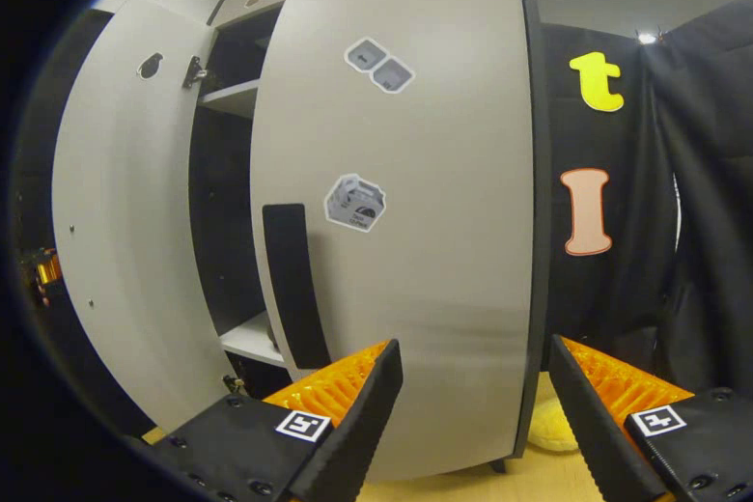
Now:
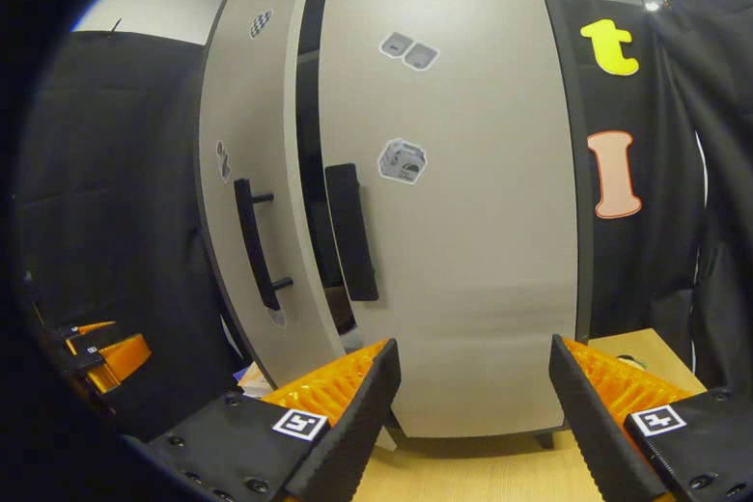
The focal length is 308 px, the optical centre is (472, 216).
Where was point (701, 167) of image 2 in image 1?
[675, 209]
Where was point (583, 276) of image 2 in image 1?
[532, 326]
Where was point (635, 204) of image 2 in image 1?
[606, 242]
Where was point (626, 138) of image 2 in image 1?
[602, 176]
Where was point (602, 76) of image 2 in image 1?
[585, 111]
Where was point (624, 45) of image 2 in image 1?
[611, 80]
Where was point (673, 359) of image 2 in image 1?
hidden
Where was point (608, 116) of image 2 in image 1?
[587, 153]
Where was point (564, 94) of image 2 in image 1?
[530, 143]
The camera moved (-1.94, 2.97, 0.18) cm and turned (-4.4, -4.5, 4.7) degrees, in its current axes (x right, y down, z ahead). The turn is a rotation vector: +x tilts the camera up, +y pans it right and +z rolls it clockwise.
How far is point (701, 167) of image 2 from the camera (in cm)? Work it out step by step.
In image 1: (675, 209)
Lens distortion: too large to triangulate
Depth by eye ≈ 81.6 cm
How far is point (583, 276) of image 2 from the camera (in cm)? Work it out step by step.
In image 1: (532, 326)
Lens distortion: too large to triangulate
Depth by eye ≈ 30.1 cm
